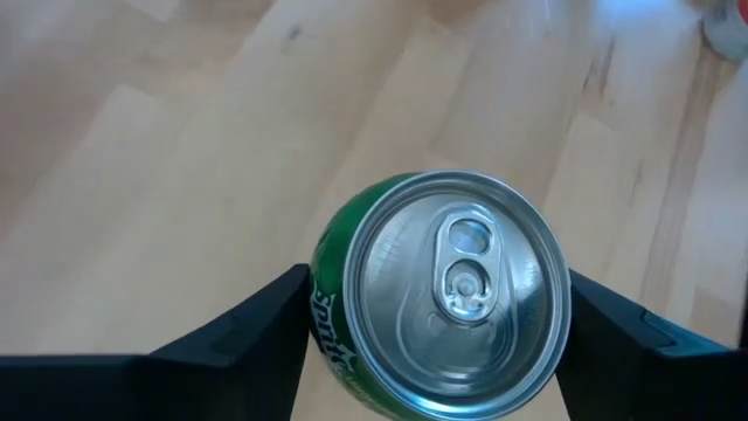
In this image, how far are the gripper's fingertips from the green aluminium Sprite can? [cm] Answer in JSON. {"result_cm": 3}
